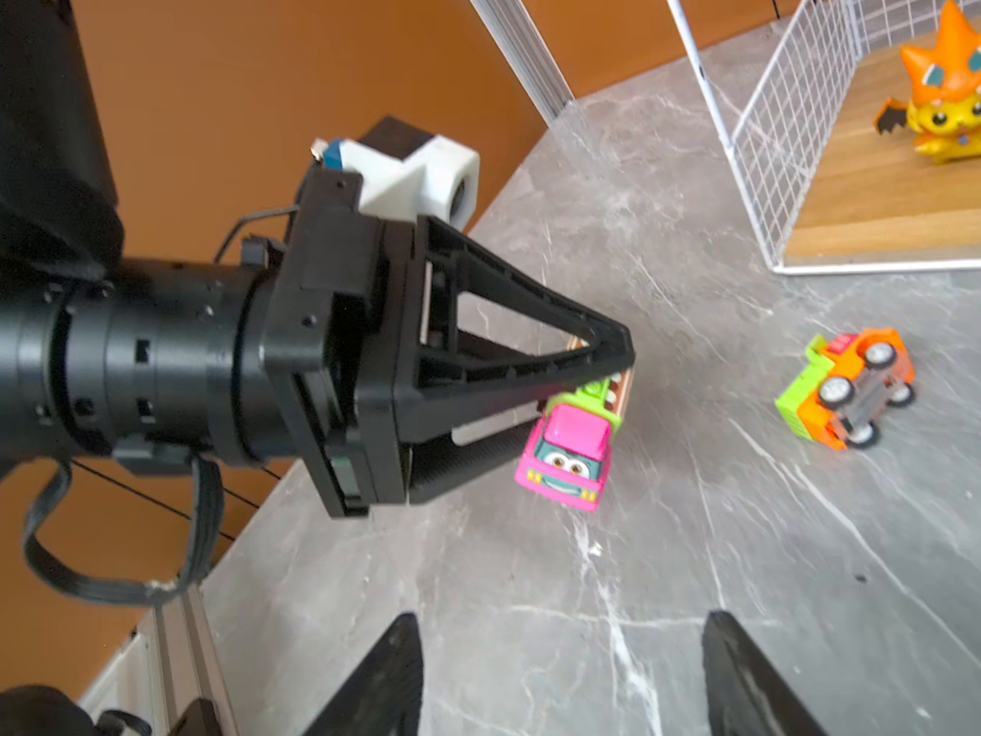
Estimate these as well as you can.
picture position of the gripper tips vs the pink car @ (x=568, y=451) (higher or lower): lower
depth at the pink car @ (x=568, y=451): 15.9 cm
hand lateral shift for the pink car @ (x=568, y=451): 0.4 cm to the right
